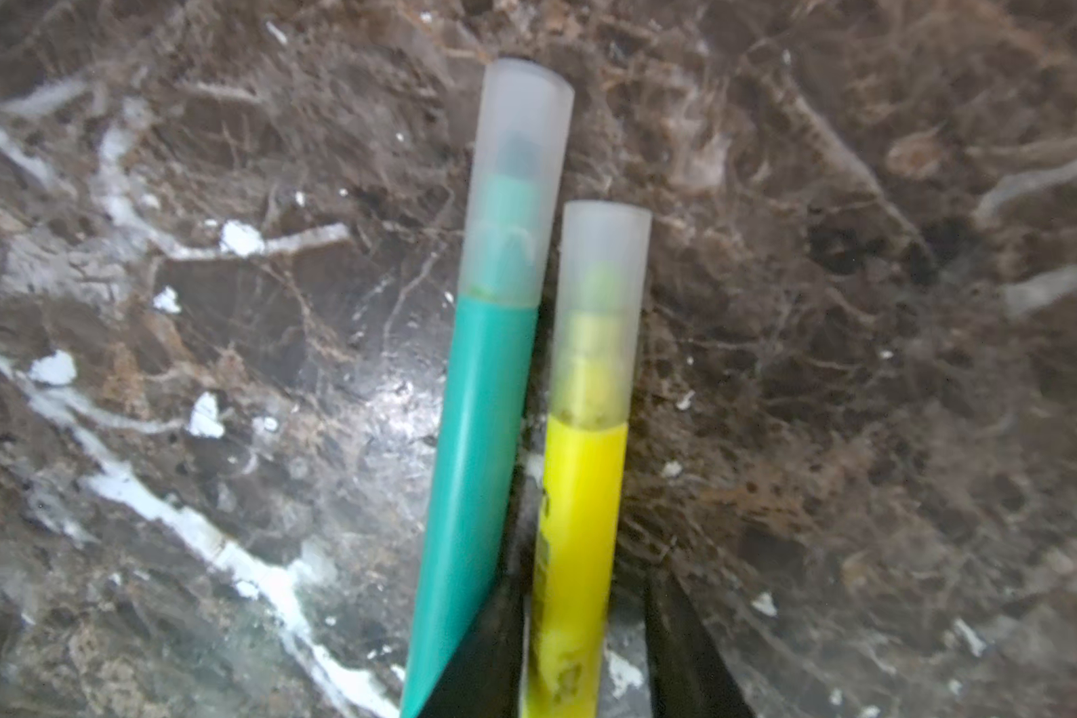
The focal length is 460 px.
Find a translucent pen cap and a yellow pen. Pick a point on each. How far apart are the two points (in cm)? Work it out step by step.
Translucent pen cap: pixel (524, 119), depth ~ 7.7 cm
Yellow pen: pixel (573, 529), depth ~ 8.0 cm
Difference in the image plane ~ 6.6 cm
Depth difference = 8.0 - 7.7 = 0.3 cm
Straight-line distance = sqrt(difference in the image plane**2 + depth difference**2) = sqrt(6.6**2 + 0.3**2) = 6.6 cm
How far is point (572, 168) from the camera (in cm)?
8.5
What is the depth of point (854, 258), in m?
0.082
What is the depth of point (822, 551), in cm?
9.1
